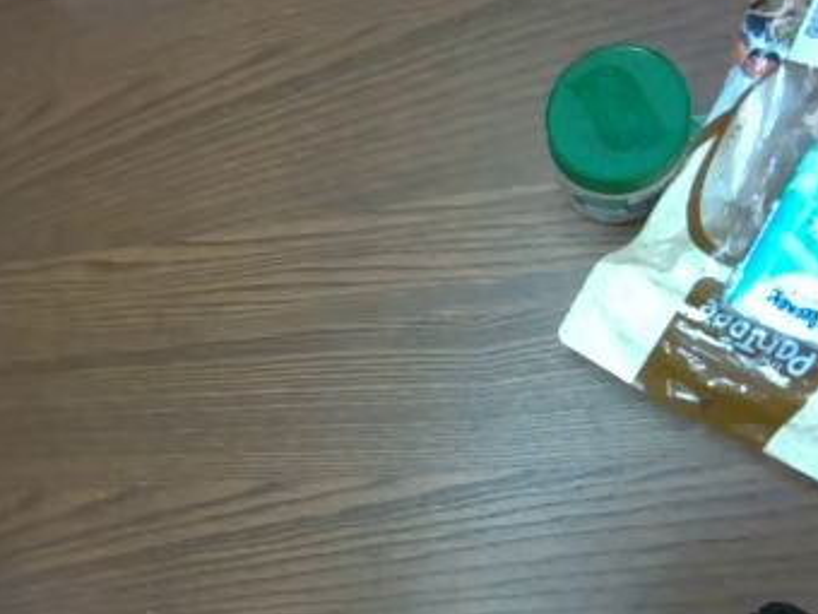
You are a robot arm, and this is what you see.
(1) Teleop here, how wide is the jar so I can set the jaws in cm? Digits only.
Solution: 6.2
